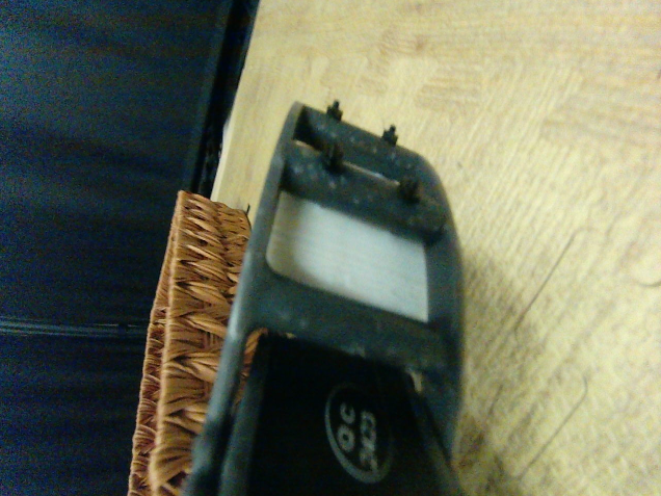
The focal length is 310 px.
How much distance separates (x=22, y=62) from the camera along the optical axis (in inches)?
19.77

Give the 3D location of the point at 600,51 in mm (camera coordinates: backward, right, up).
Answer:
(-87, 78, 57)

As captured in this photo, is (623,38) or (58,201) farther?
(58,201)

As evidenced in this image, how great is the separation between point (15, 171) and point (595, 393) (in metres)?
0.861

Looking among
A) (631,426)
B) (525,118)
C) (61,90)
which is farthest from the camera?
(61,90)

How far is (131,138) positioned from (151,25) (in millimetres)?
251

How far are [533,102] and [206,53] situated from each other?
79.2cm

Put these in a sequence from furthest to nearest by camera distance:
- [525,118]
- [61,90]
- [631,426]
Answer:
[61,90] → [525,118] → [631,426]

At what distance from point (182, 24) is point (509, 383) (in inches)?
33.63

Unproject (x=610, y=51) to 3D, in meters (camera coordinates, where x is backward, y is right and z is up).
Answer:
(-0.084, 0.079, 0.055)

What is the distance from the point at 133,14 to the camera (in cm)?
57.2

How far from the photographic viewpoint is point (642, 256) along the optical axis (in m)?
0.075

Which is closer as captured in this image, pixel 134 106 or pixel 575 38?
pixel 575 38

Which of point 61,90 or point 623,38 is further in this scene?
point 61,90

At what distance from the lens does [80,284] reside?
25.78 inches

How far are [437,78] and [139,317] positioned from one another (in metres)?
0.849

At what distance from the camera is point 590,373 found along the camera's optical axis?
8.1 cm

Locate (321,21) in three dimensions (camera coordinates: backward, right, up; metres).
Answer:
(-0.280, -0.009, 0.221)

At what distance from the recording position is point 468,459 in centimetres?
10.3

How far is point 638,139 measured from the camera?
78mm

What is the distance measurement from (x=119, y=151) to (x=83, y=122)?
84 millimetres

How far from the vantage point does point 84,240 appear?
64.0cm

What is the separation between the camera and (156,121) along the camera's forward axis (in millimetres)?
653
